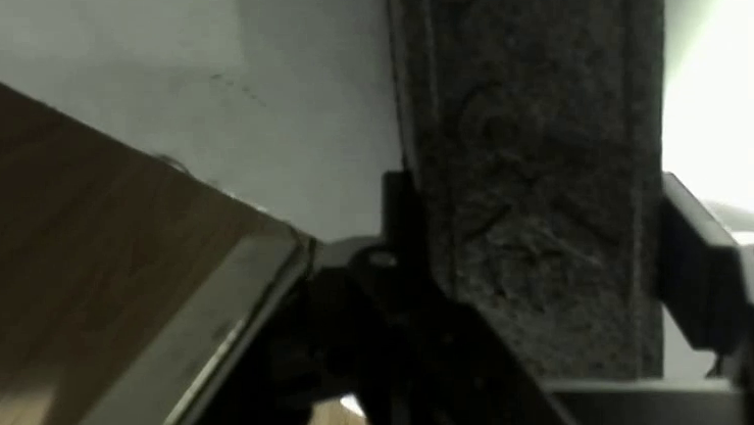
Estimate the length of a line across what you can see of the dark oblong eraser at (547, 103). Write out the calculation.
Physical size ≈ 5.2 cm
Endpoints: (398, 103), (660, 103)
Size in the image = 660 - 398 = 262 px
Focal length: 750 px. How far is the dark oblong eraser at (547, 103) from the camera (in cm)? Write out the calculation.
Depth = focal length × physical size / size in the image = 750 × 5.2 / 262 = 14.9 cm
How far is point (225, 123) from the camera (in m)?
0.183
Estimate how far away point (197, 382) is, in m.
0.092
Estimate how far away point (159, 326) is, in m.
0.615
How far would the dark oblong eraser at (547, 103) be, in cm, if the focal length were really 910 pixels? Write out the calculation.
Depth = focal length × physical size / size in the image = 910 × 5.2 / 262 = 18.1 cm
